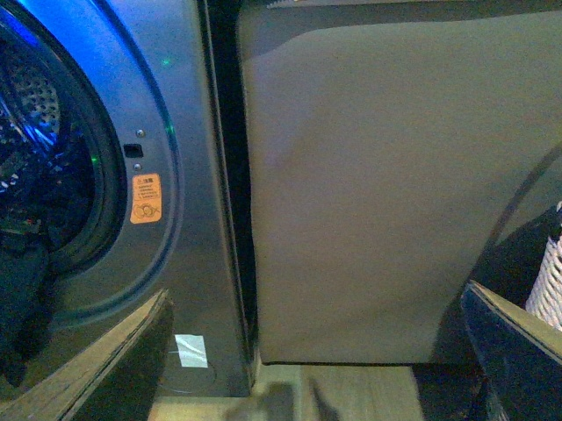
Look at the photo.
Q: To come in line with the gripper, should the orange sticker be moved right or left in this photo? Return JSON.
A: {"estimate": "right"}
Q: what's the camera-frame offset from the washing machine located at (110,98) to the orange sticker located at (147,189) (left/right, up/down, forward/back)? (Unit: mm) Use signs: + is left and down and forward. Return JSON.
A: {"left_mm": -16, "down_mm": 86, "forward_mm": 54}
